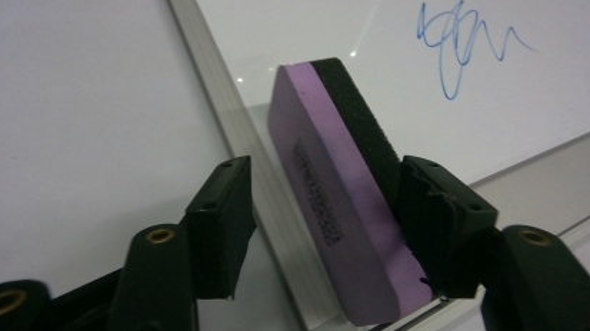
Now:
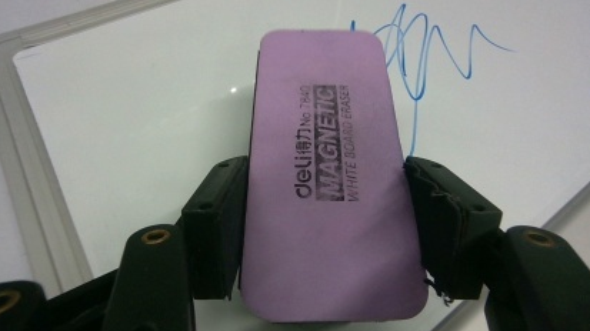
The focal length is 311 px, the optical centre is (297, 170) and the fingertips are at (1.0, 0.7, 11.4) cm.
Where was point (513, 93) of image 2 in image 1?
[530, 78]
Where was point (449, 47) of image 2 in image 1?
[490, 37]
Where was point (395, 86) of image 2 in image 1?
[448, 53]
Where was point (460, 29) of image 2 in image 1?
[500, 26]
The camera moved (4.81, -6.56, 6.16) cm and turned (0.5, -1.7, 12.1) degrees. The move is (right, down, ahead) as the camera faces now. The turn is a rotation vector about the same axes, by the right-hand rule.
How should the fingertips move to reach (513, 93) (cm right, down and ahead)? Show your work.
Match in image 1: (530, 78)
Lens distortion: small
With the camera's turn undone = (530, 78) rotated by (-0.5, 1.7, -12.1) degrees = (519, 30)
Shift in y = 30 - 93 = -63 px
Pixels from centre = 30 - 170 = -140 px
Depth = (focal length · move down - pixels from centre · move ahead) / shift = (311 · (-6.56) - (-140) · 6.16) / (-63) = (-2040.16 - (-862.4)) / (-63) = -1177.76 / (-63) = 18.7 cm
Right of the camera = (x - centre x) · depth / focal length = (513 - 297) · 18.7 / 311 = 13.0 cm
Down from the camera = (y - centre y) · depth / focal length = (93 - 170) · 18.7 / 311 = -4.6 cm
From the fingertips = (right, down, depth) - fingertips = (13.0, -4.6, 18.7) - (1.0, 0.7, 11.4) = (12.0, -5.3, 7.3) cm
Would the fingertips close on that exact spot? no
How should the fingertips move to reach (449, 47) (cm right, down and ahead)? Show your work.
Match in image 1: (490, 37)
Lens distortion: small
With the camera's turn undone = (490, 37) rotated by (-0.5, 1.7, -12.1) degrees = (469, -1)
Shift in y = -1 - 47 = -48 px
Pixels from centre = -1 - 170 = -171 px
Depth = (focal length · move down - pixels from centre · move ahead) / shift = (311 · (-6.56) - (-171) · 6.16) / (-48) = (-2040.16 - (-1053.36)) / (-48) = -986.8 / (-48) = 20.6 cm
Right of the camera = (x - centre x) · depth / focal length = (449 - 297) · 20.6 / 311 = 10.1 cm
Down from the camera = (y - centre y) · depth / focal length = (47 - 170) · 20.6 / 311 = -8.1 cm
From the fingertips = (right, down, depth) - fingertips = (10.1, -8.1, 20.6) - (1.0, 0.7, 11.4) = (9.1, -8.8, 9.2) cm
Would the fingertips close on that exact spot? no
